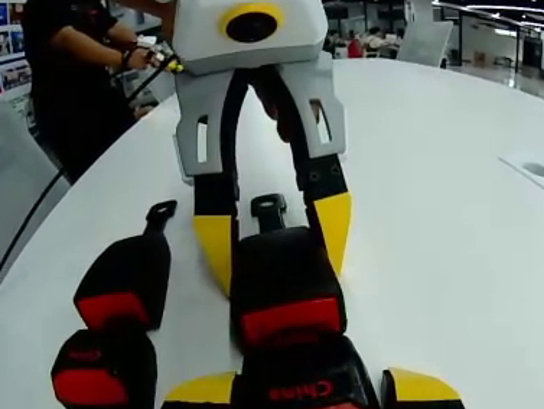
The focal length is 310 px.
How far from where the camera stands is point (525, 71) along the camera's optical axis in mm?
3899

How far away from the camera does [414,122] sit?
1.373ft

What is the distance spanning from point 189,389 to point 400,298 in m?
0.115

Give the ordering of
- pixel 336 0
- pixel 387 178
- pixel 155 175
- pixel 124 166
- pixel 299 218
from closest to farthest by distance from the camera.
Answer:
1. pixel 299 218
2. pixel 387 178
3. pixel 155 175
4. pixel 124 166
5. pixel 336 0

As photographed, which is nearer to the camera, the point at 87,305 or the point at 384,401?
the point at 384,401

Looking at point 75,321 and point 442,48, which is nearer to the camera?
point 75,321

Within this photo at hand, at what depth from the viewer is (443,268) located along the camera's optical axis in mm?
159

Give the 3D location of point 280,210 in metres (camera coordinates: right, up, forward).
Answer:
(0.006, -0.004, 0.229)

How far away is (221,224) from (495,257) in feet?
0.567

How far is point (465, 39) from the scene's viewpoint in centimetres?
452.9

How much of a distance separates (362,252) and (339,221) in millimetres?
32

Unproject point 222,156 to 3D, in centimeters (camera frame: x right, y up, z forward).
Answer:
(-2.7, 2.7, 16.6)

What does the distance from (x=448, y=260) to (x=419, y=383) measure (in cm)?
10.5

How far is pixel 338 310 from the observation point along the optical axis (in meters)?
0.122

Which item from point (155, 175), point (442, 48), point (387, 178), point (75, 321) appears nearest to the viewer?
point (75, 321)

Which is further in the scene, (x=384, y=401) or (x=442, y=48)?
(x=442, y=48)

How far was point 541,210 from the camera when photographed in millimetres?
190

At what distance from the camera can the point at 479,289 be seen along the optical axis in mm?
138

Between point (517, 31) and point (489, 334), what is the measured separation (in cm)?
674.8

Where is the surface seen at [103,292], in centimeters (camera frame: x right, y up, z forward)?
(-9.2, -4.4, 14.2)

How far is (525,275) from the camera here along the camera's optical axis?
0.137 m

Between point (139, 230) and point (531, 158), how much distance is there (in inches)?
17.71

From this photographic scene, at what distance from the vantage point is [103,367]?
0.102 meters
